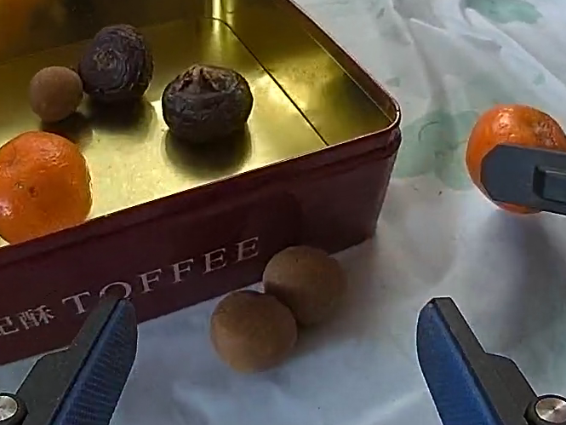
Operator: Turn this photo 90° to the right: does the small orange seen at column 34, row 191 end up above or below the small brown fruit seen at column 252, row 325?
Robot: above
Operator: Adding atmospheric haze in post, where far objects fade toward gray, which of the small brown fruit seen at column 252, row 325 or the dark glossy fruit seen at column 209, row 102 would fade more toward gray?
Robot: the dark glossy fruit
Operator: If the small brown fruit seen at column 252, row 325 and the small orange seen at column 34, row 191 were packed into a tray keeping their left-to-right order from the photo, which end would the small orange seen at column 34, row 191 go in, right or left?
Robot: left
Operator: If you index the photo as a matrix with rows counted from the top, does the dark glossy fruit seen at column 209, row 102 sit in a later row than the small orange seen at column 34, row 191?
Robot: no
